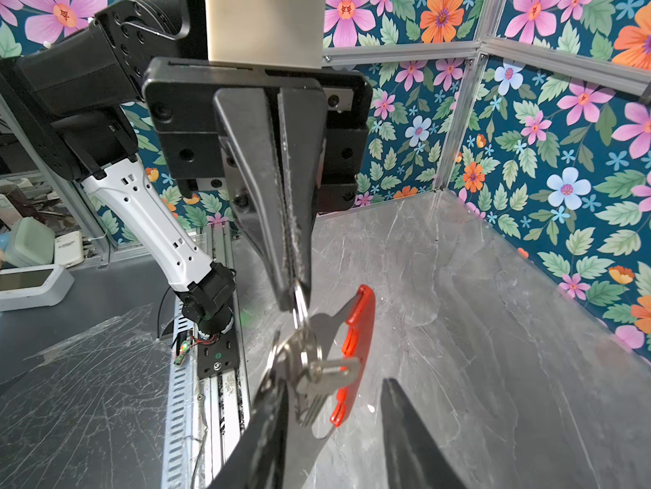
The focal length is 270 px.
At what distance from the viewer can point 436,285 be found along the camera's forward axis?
640 millimetres

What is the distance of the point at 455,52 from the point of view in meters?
0.688

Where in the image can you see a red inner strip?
[359, 338]

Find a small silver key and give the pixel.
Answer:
(340, 370)

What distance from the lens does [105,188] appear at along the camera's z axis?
13.90 inches

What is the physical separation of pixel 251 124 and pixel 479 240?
78.4 centimetres

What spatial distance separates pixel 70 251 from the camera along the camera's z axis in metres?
0.703

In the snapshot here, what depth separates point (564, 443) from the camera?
1.388 ft

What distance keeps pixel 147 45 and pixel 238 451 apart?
228 millimetres

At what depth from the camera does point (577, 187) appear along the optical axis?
1.891 feet

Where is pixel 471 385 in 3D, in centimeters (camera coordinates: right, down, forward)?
(26.0, 23.3, 48.5)

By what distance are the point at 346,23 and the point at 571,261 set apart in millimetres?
720

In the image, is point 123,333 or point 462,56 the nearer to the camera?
point 123,333

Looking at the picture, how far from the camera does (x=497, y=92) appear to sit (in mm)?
704

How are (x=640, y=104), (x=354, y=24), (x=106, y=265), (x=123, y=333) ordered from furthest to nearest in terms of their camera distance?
(x=106, y=265)
(x=354, y=24)
(x=123, y=333)
(x=640, y=104)

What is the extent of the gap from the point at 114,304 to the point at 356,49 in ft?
2.469

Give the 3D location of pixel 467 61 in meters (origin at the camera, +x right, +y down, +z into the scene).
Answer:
(0.391, -0.472, 0.728)

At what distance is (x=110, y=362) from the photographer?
52.0 centimetres
